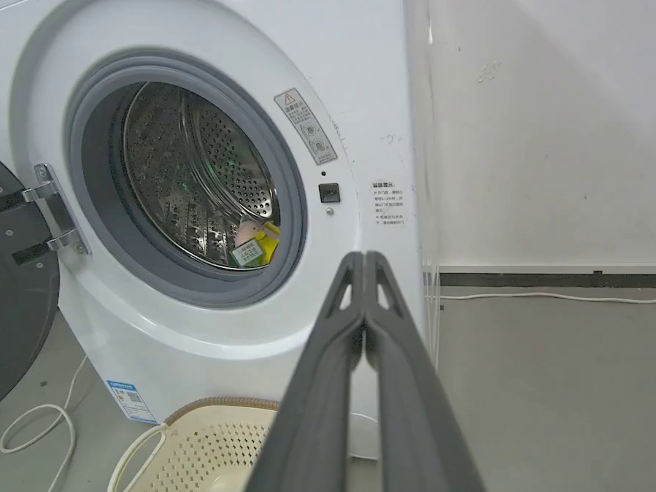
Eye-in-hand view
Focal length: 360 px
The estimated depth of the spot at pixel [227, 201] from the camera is 699mm.
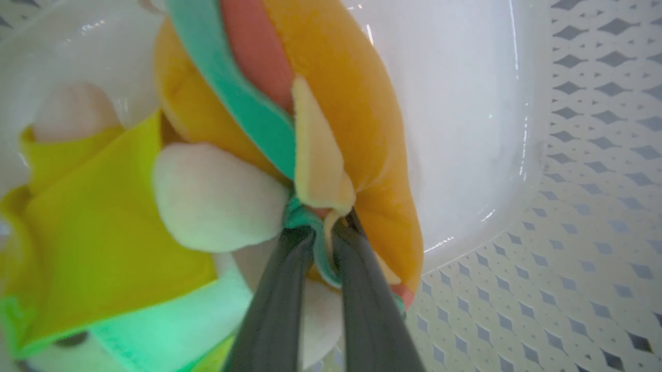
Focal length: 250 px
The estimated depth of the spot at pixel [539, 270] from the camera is 125mm.
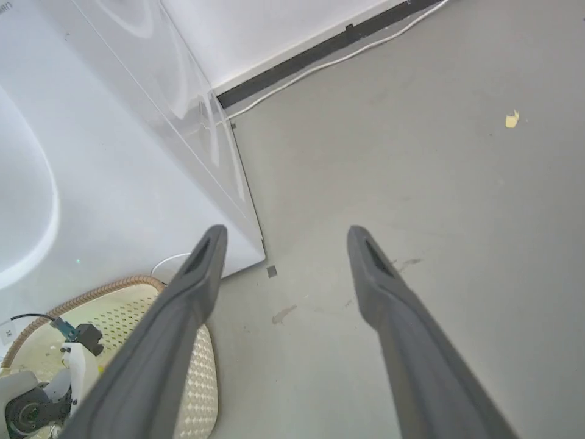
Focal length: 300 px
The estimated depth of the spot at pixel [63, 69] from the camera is 209mm.
